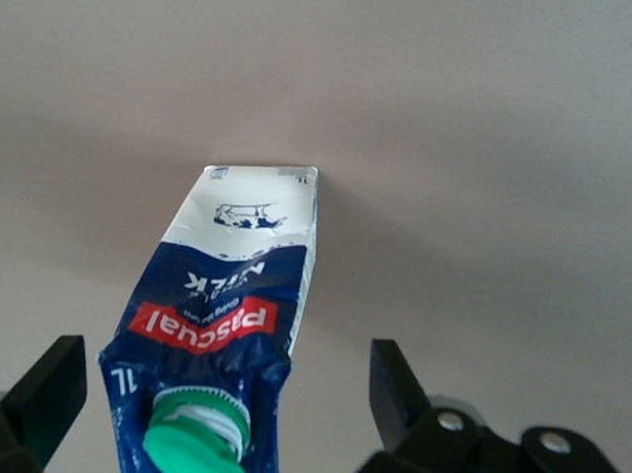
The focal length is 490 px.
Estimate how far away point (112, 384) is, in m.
0.147
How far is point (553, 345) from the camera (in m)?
0.339
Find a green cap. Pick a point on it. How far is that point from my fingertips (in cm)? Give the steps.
Where the fingertips would meet: at (232, 350), depth ≈ 16.4 cm
Green cap: at (182, 442), depth ≈ 13.8 cm
Ahead = object depth − fingertip depth = 13.8 − 16.4 = -2.6 cm
Right of the fingertips ≈ -1.3 cm
Down from the fingertips ≈ 1.7 cm
Total distance = √(ahead² + right² + down²) = √((-2.6)² + (-1.3)² + 1.7²) = 3.4 cm
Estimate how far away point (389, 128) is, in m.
0.302
